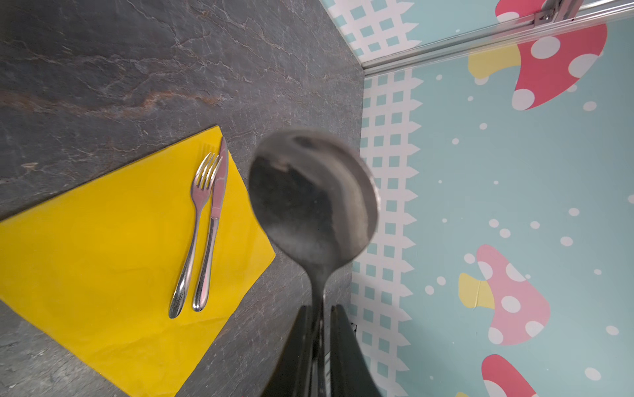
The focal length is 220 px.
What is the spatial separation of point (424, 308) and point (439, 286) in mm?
66

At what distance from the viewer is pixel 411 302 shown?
0.583m

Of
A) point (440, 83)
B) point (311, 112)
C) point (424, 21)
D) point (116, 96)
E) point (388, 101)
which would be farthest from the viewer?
point (388, 101)

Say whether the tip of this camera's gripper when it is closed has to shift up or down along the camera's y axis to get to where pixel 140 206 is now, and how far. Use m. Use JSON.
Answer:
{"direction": "up", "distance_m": 0.038}

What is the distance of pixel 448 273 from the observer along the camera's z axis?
0.546 meters

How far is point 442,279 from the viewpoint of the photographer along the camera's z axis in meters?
0.552

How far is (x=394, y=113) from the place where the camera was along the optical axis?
2.147ft

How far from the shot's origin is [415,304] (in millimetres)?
578

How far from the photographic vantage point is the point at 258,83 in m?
0.319

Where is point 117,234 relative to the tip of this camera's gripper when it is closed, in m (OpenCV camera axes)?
(-0.174, -0.017, 0.095)

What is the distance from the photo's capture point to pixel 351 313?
26.29 inches

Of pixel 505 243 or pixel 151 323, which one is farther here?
pixel 505 243

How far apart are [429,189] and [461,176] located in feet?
0.252

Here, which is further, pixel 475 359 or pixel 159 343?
pixel 475 359

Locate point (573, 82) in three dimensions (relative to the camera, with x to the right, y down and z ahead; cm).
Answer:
(52.9, -21.4, 46.3)

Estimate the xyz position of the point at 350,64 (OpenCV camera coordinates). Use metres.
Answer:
(0.075, -0.307, 0.572)

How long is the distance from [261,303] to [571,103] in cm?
70.9

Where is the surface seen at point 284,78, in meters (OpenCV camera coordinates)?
(-0.060, -0.174, 0.366)

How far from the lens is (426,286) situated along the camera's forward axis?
0.569m

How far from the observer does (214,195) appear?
262 millimetres

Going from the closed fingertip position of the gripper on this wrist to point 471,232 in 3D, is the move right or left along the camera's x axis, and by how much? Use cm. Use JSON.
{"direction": "right", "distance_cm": 36.1}

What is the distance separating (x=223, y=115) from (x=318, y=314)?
25.9 centimetres

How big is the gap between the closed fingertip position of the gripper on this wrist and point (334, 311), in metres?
0.012

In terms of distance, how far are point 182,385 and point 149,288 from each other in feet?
0.382

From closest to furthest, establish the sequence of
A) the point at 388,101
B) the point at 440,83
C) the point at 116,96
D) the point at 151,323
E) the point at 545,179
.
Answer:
1. the point at 116,96
2. the point at 151,323
3. the point at 545,179
4. the point at 440,83
5. the point at 388,101

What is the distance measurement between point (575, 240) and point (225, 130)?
2.186ft

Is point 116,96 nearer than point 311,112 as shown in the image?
Yes
